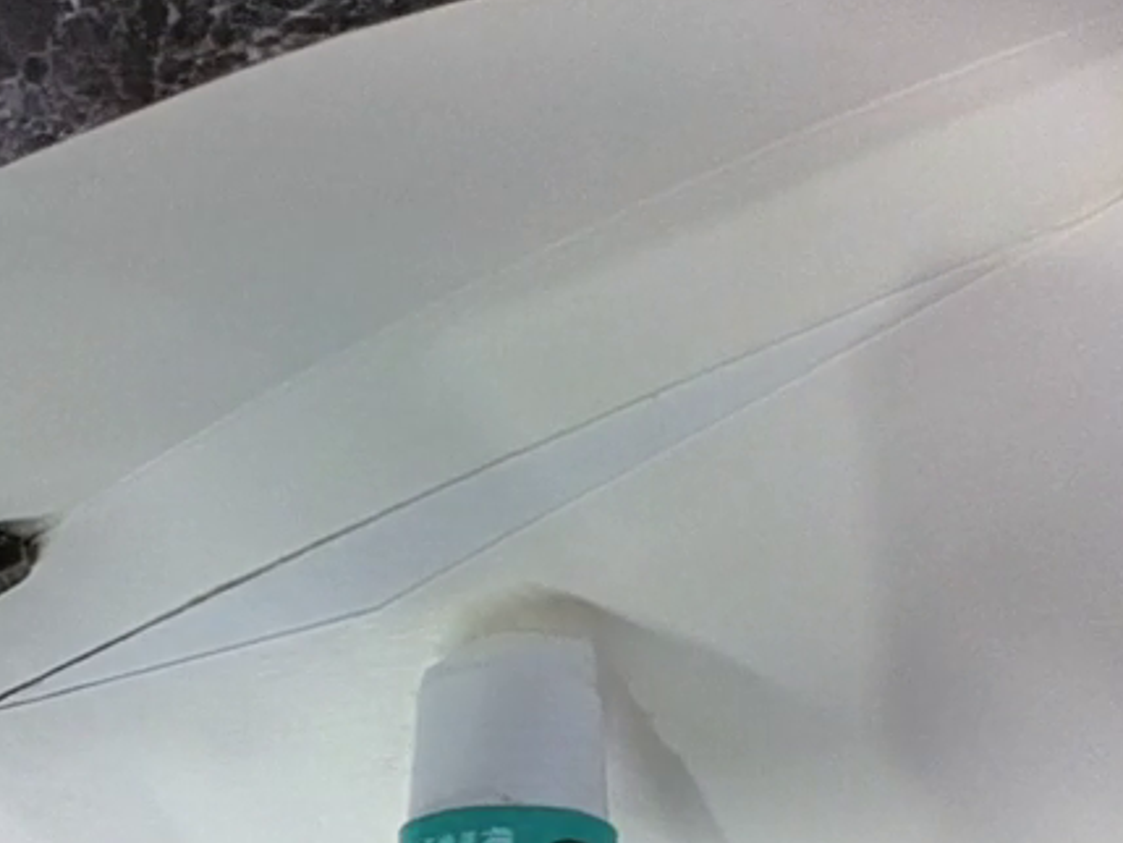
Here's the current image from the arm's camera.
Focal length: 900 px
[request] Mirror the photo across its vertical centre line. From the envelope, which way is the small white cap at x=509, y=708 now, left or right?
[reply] Right.
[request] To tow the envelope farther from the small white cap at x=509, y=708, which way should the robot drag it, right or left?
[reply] Right.
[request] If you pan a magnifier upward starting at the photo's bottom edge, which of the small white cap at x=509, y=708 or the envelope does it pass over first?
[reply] The small white cap.
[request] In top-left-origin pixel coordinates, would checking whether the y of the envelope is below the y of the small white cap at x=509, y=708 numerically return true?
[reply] Yes.
